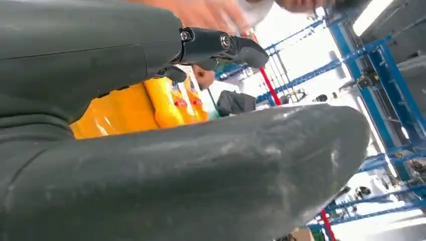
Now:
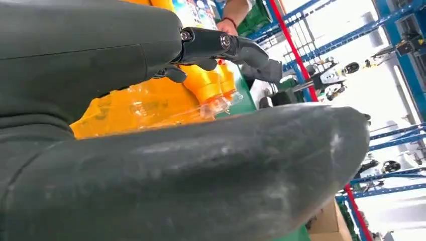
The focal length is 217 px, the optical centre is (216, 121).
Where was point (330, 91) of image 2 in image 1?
hidden
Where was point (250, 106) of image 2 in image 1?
hidden
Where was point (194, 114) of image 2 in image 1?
hidden
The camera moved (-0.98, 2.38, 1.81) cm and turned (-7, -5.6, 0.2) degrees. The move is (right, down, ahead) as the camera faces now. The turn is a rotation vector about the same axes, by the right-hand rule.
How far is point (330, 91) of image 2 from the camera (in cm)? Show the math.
Same point in image 1: hidden, so can't triangulate
Depth by eye ≈ 372.8 cm
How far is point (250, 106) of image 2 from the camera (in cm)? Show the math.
Same point in image 1: hidden, so can't triangulate
Depth by eye ≈ 75.4 cm
